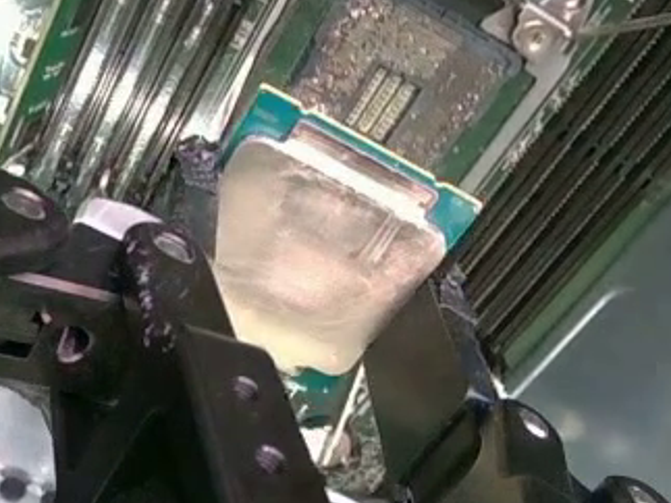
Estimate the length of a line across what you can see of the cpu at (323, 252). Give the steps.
Real span ≈ 4.0 cm
Edge pixels: (216, 192), (405, 298)
Apparent span = √((405 − 216)² + (298 − 192)²) = 217 px
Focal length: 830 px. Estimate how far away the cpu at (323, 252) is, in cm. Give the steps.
Distance = focal length × real span / apparent span = 830 × 4.0 / 217 = 15.3 cm
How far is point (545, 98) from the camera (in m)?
0.221
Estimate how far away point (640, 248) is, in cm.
24.5
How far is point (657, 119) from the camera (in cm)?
22.2
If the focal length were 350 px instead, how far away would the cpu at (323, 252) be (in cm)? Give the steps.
Distance = focal length × real span / apparent span = 350 × 4.0 / 217 = 6.5 cm
